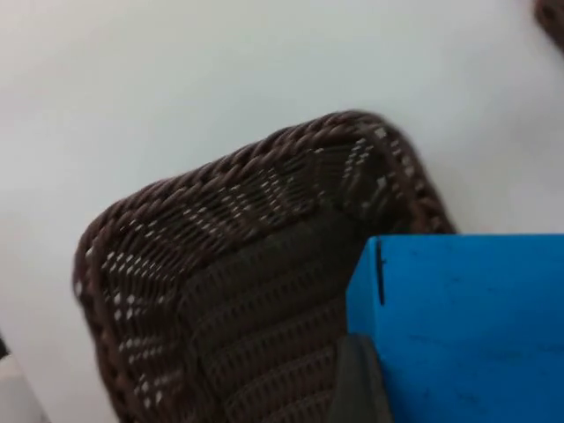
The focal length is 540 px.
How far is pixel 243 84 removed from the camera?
36.4 centimetres

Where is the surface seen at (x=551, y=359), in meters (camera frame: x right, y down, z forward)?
(0.053, 0.026, 0.107)

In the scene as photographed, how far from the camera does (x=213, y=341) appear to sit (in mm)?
322

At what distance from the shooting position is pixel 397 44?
1.184 feet

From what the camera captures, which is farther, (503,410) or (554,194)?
(554,194)

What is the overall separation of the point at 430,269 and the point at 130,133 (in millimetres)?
293

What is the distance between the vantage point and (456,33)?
0.359 meters

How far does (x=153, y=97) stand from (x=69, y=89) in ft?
0.198

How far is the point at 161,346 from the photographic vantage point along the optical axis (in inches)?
11.97

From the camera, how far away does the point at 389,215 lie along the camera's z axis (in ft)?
1.003

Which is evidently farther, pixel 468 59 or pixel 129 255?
pixel 468 59

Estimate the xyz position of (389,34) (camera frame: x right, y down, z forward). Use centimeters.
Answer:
(7.3, -12.9, 36.3)

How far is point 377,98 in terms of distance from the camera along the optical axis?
13.95 inches

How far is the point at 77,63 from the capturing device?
37.8 centimetres

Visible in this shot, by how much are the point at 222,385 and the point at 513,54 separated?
279 mm

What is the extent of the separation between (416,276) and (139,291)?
0.733 ft

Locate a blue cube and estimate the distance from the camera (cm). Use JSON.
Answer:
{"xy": [468, 327], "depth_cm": 10.8}
